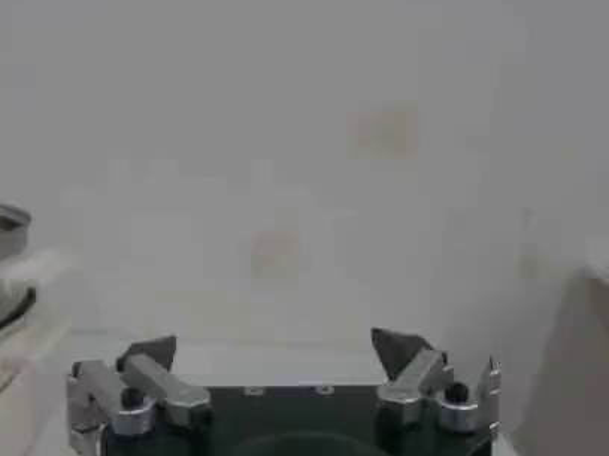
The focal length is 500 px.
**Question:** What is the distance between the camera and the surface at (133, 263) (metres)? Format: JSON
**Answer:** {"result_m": 0.702}

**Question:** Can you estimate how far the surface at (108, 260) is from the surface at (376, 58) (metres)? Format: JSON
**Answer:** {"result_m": 0.470}

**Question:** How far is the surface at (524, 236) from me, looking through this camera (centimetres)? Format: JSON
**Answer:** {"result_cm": 72.4}

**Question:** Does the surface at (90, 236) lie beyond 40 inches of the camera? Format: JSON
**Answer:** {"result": false}

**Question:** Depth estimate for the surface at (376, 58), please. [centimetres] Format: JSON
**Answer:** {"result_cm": 67.2}

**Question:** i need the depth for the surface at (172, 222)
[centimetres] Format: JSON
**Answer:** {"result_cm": 69.6}

